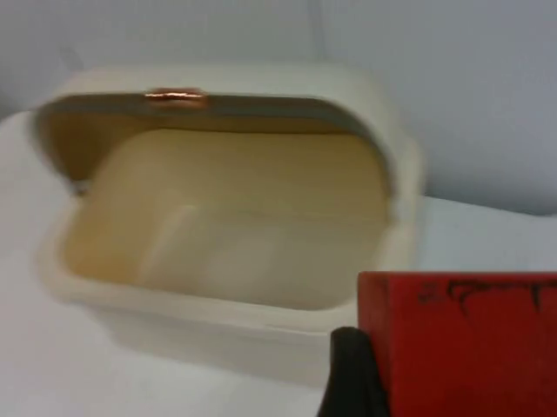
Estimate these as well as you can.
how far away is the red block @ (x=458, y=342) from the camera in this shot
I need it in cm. roughly 8.7cm
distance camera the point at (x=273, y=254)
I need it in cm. roughly 62.0cm
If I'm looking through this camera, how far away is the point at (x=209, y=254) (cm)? roughly 63.7cm
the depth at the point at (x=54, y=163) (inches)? roughly 19.8in
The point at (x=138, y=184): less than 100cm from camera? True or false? true
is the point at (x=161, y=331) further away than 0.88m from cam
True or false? false
